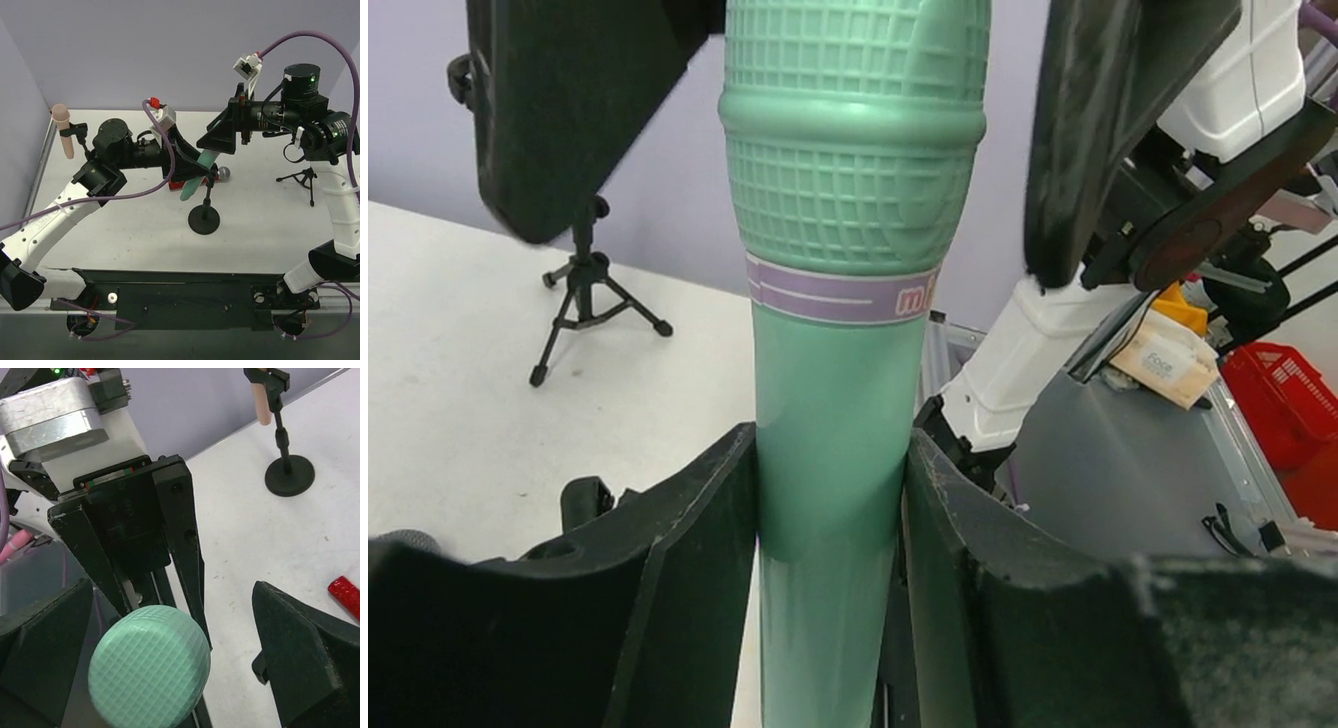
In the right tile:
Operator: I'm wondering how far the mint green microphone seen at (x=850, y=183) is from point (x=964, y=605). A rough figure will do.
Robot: 6 cm
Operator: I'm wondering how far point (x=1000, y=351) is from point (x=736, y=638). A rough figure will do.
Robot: 38 cm
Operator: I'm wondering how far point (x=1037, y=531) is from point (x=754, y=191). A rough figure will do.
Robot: 7 cm
